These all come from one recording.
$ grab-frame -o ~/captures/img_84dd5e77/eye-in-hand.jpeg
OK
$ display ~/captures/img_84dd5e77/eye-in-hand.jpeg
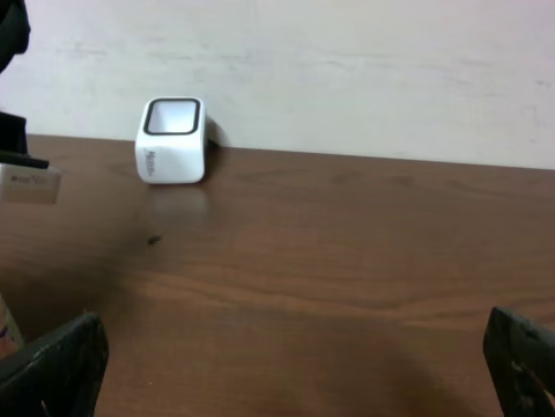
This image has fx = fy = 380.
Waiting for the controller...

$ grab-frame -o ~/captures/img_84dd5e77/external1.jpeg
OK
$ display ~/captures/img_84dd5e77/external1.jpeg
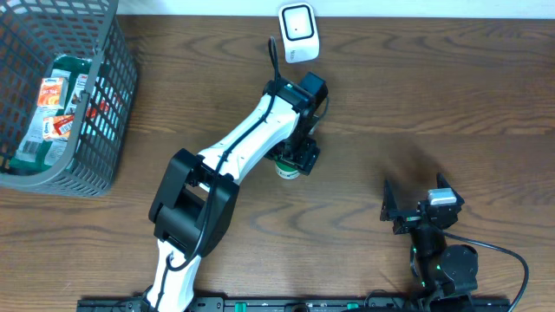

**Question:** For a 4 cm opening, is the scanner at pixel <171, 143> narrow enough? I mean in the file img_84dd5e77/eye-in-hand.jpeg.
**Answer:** Nope.

